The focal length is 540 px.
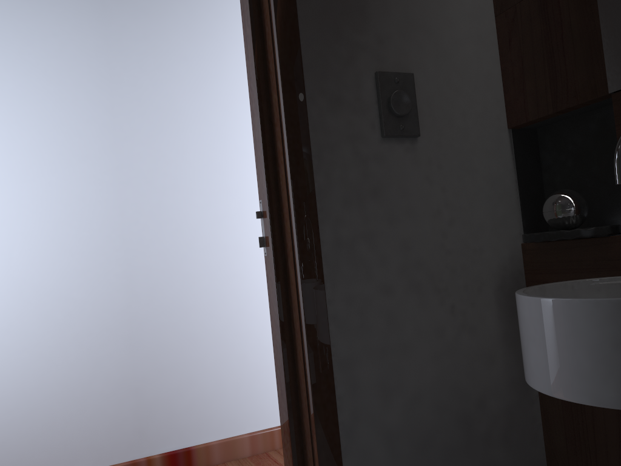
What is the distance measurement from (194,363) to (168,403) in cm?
22

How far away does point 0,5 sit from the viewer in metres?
2.43

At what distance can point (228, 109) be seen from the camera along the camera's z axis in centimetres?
283

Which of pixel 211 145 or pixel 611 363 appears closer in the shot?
pixel 611 363

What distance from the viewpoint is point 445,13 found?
144cm

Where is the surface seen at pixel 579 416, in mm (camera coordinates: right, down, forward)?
(673, 459, 1345)

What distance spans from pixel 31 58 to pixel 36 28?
0.47 feet

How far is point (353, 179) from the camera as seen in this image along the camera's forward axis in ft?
4.20

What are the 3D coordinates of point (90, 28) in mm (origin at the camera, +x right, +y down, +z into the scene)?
(-1058, -982, 2581)

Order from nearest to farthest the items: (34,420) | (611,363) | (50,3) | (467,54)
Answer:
(611,363) < (467,54) < (34,420) < (50,3)

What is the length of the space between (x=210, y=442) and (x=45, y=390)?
81cm

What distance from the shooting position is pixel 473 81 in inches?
57.3

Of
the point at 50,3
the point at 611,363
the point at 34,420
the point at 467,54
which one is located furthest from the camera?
the point at 50,3

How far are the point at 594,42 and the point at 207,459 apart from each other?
7.77 feet

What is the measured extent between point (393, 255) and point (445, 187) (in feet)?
0.78

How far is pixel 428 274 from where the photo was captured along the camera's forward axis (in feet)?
4.42

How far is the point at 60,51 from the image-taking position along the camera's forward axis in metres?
2.52

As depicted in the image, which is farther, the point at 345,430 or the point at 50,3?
the point at 50,3

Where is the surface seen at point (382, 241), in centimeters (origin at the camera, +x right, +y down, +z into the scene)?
(18, 2, 130)

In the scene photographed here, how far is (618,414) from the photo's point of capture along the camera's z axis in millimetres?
1245

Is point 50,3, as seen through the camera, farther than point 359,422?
Yes

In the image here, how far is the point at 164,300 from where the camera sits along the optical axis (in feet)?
8.60

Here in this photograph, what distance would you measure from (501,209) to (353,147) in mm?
470
